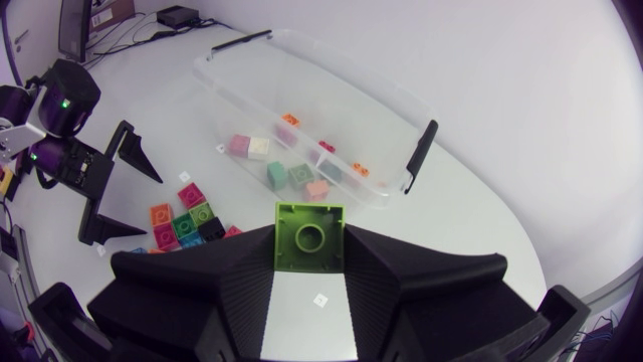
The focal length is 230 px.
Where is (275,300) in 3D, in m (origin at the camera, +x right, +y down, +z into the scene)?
(-0.047, 0.169, 0.259)

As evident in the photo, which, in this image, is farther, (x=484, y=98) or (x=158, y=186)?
(x=484, y=98)

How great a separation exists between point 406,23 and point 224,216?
20.65 inches

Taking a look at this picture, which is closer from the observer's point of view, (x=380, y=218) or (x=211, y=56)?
(x=211, y=56)

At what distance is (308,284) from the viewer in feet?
0.921

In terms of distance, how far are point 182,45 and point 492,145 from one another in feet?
3.115

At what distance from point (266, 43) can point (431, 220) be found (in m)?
0.416

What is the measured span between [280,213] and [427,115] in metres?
0.250

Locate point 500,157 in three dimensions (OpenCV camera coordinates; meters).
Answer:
(0.469, -0.030, 0.426)

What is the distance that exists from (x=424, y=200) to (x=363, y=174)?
0.142 m

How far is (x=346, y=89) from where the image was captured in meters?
0.331

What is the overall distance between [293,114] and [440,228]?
351 millimetres

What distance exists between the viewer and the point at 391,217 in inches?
14.37

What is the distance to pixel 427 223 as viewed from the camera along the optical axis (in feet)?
1.217

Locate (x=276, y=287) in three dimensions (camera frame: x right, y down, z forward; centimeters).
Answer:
(-4.7, 15.4, 27.0)

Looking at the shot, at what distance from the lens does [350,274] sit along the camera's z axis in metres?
0.086

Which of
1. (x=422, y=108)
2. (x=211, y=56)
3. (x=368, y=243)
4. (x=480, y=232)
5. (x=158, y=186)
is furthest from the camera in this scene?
(x=480, y=232)

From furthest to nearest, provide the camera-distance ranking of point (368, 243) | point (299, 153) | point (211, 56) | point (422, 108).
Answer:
point (422, 108), point (211, 56), point (299, 153), point (368, 243)

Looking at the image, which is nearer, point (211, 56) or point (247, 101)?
point (247, 101)

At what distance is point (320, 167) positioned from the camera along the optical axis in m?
0.186

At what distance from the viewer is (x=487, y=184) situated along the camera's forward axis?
1.605 ft

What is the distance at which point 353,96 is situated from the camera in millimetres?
329

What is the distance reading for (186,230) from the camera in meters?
0.266
